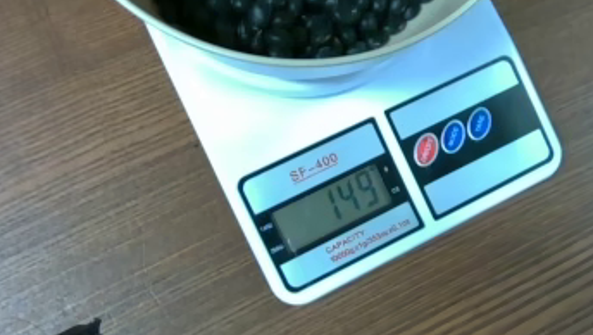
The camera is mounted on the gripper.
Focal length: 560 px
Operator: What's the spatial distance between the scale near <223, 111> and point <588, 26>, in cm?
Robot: 19.8 cm
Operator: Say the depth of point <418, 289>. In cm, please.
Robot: 26.7 cm.
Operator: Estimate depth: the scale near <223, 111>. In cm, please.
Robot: 25.6 cm or so.
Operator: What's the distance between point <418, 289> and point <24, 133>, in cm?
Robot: The distance is about 19.8 cm.
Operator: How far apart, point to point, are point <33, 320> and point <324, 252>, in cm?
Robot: Best guess: 13.3 cm.
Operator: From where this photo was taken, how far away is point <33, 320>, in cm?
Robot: Somewhere near 26.9 cm.
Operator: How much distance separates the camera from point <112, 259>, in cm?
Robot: About 27.1 cm.
